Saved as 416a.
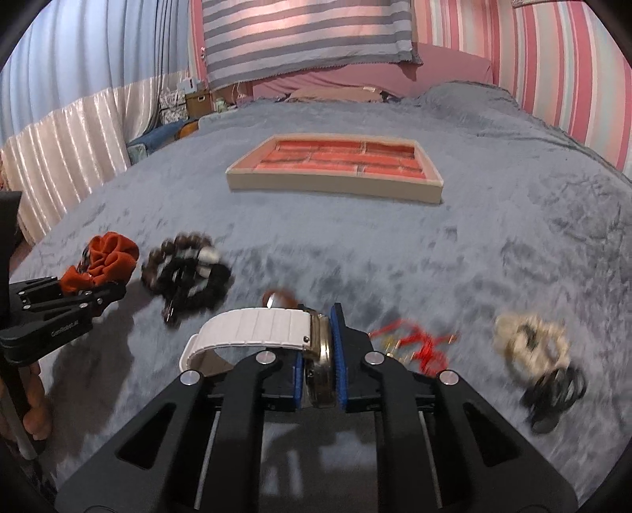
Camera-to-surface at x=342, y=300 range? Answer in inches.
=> Around 7.9 inches.
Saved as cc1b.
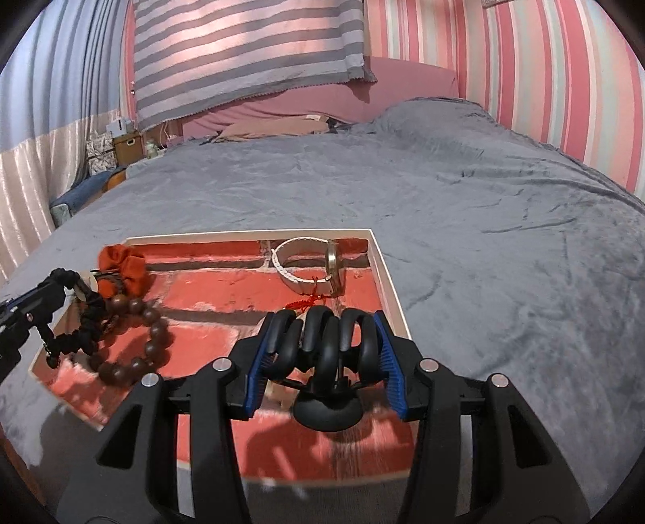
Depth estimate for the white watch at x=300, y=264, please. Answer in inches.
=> Around 10.7 inches.
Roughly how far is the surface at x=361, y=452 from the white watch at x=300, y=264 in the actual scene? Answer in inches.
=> Around 7.8 inches.
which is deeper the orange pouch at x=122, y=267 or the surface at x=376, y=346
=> The orange pouch at x=122, y=267.
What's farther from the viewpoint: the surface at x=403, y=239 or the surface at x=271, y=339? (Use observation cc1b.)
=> The surface at x=403, y=239.
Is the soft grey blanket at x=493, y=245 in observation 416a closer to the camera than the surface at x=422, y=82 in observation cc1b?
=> Yes.
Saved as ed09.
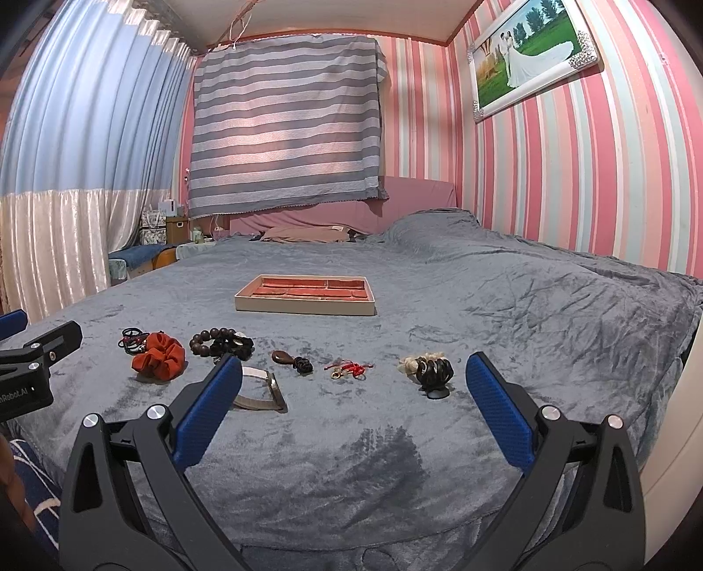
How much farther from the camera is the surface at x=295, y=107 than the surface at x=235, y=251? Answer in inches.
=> Around 20.7 inches.
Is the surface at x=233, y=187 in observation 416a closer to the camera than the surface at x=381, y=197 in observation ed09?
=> Yes.
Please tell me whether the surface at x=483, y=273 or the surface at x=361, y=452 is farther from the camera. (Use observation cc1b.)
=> The surface at x=483, y=273.
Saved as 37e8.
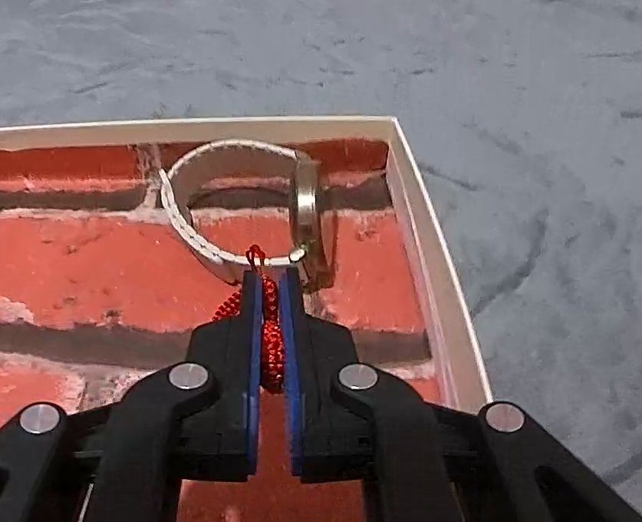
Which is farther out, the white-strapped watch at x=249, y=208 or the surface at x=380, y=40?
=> The surface at x=380, y=40.
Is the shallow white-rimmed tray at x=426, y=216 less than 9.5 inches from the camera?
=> Yes.
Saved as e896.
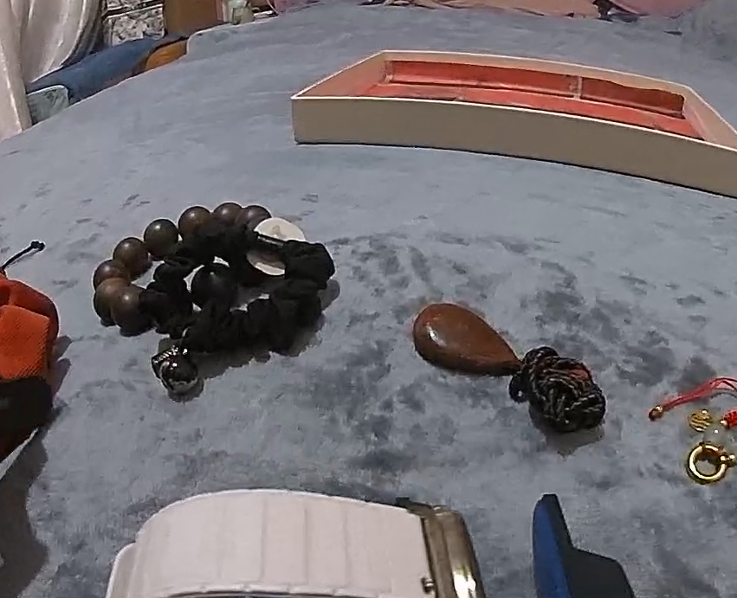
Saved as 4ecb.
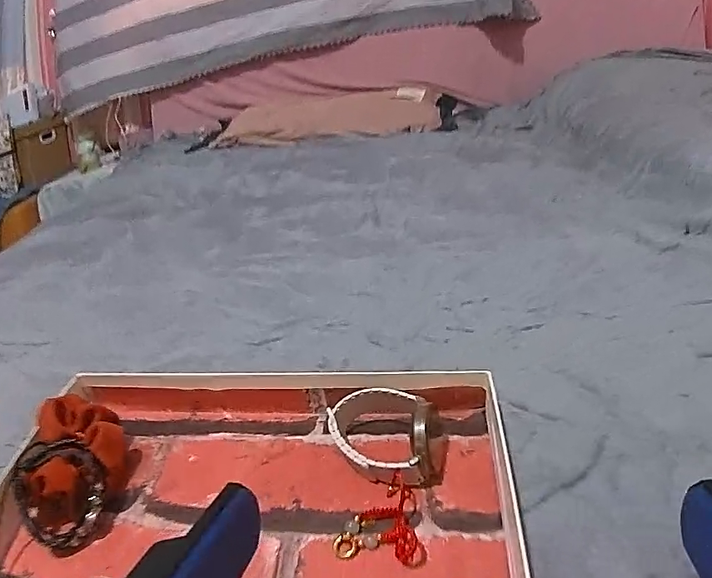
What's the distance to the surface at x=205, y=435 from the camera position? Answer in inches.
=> Around 13.8 inches.
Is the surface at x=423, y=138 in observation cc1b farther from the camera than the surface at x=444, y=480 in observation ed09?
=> Yes.
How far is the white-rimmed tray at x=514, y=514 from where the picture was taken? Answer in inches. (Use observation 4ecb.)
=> Around 8.8 inches.
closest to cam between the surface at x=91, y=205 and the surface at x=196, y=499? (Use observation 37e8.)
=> The surface at x=196, y=499.
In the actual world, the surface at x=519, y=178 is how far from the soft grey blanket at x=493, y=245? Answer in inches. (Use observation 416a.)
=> Around 11.0 inches.
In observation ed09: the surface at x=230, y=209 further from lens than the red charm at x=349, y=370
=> Yes.
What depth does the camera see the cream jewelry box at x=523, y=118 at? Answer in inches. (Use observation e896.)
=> Around 12.8 inches.
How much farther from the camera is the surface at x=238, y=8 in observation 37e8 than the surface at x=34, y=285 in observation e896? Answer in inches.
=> 4.6 inches.
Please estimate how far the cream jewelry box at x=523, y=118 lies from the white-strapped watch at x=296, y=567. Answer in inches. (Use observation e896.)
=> Around 12.4 inches.
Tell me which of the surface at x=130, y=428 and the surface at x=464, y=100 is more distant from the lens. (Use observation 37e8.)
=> The surface at x=464, y=100.
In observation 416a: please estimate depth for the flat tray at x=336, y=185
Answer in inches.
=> Around 13.2 inches.
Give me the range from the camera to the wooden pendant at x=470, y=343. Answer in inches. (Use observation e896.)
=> Around 7.0 inches.
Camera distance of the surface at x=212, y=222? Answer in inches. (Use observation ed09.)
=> Around 87.2 inches.
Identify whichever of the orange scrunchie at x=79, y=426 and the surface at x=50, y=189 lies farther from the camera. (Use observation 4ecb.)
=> The surface at x=50, y=189.
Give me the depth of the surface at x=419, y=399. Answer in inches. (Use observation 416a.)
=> Around 2.4 inches.
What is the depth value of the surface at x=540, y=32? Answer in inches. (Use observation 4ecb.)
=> Around 58.0 inches.
